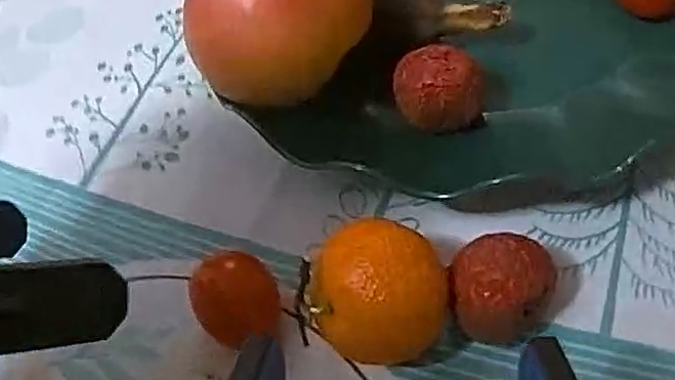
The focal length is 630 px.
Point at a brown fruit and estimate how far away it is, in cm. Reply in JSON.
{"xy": [503, 277], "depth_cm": 16.2}
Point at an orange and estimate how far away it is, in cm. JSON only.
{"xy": [378, 286], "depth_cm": 15.7}
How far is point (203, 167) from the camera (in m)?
0.236
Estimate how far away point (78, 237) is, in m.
0.224
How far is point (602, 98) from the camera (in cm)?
22.0
